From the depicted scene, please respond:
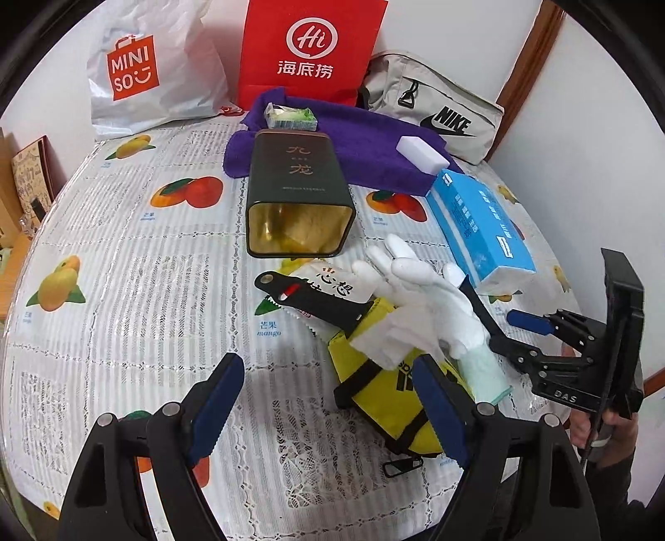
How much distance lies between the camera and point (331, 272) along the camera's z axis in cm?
20.8

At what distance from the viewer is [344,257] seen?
0.232 m

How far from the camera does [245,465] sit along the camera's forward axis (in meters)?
0.127

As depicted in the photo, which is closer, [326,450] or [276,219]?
[326,450]

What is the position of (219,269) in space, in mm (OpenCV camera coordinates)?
(-89, -16, 196)

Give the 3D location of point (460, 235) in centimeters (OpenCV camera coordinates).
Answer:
(15.1, -6.1, 25.9)

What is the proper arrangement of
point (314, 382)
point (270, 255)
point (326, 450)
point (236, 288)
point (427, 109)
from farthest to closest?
point (427, 109) → point (270, 255) → point (236, 288) → point (314, 382) → point (326, 450)

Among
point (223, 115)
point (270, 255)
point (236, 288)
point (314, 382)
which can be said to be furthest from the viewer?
point (223, 115)

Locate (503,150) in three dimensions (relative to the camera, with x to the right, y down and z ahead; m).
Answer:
(0.557, -0.438, 0.578)

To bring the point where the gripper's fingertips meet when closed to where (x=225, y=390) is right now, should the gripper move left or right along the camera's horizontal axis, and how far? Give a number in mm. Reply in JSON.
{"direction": "left", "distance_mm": 42}

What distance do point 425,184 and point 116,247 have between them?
36.9 cm

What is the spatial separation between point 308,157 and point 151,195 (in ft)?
0.589

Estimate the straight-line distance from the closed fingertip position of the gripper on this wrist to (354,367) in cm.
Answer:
2.5

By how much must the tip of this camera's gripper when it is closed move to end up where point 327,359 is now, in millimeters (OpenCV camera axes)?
(0, 15, 47)

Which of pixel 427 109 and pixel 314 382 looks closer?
pixel 314 382

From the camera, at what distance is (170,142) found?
0.891 ft

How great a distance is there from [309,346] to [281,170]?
0.134m

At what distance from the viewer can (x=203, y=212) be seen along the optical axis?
221 mm

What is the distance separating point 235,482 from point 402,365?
13.2 centimetres

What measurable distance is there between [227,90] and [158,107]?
140 mm

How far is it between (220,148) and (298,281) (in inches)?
9.28

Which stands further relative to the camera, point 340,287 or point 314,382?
point 340,287

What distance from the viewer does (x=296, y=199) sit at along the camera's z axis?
6.56 inches

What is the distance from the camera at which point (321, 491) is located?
0.417ft

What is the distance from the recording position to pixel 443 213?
287mm

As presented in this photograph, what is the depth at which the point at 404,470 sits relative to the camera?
0.472 feet

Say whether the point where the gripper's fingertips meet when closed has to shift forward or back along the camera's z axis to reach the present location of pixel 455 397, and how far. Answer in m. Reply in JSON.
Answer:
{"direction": "back", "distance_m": 0.053}
